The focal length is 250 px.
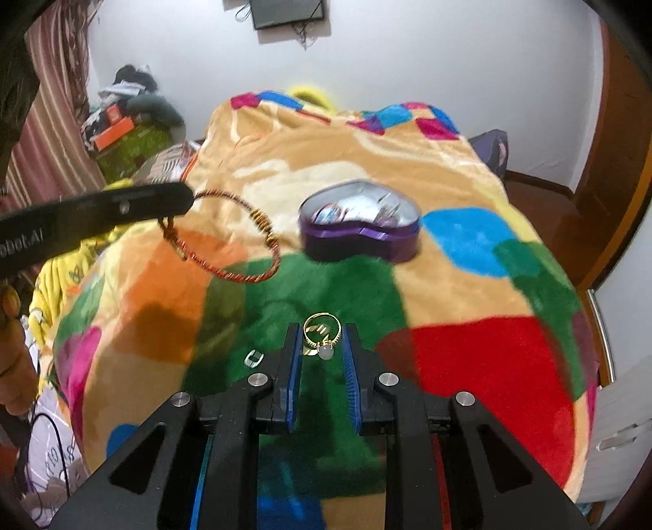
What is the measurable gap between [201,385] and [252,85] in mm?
1627

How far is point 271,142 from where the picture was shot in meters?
0.372

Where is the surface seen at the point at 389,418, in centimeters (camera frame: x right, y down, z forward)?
(2.1, 4.3, 6.2)

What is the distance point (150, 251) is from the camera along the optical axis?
0.646 ft

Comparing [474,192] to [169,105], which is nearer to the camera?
[474,192]

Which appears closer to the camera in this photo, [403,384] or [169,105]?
[403,384]

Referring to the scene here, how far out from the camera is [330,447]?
0.109 m

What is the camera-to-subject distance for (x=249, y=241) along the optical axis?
9.54 inches

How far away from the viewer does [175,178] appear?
0.621m

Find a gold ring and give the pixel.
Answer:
[321, 328]

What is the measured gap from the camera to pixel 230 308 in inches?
7.15

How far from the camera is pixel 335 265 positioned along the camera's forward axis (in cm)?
20.1

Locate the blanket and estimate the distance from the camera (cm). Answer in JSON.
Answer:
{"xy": [489, 367], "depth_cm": 11.9}

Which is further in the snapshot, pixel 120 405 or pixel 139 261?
pixel 139 261

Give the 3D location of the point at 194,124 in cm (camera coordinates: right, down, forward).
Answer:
(-87.0, -103.1, 141.6)

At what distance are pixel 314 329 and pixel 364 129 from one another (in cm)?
68.7

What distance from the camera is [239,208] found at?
0.286 metres

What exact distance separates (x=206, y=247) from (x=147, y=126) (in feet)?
5.603

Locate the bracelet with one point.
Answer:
(236,241)

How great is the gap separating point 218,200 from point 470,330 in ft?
1.016
